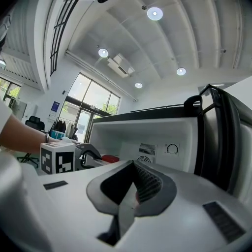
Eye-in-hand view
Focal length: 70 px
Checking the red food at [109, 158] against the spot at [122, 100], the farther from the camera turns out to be the spot at [122, 100].
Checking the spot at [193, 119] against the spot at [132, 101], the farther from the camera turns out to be the spot at [132, 101].
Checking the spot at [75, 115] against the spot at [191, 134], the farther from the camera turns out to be the spot at [75, 115].
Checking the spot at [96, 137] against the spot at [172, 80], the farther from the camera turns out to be the spot at [172, 80].
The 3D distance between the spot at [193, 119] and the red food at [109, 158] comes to 1.0 feet.
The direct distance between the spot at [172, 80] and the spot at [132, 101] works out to 10.6 feet.
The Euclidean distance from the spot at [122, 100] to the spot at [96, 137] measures 16.8 feet.
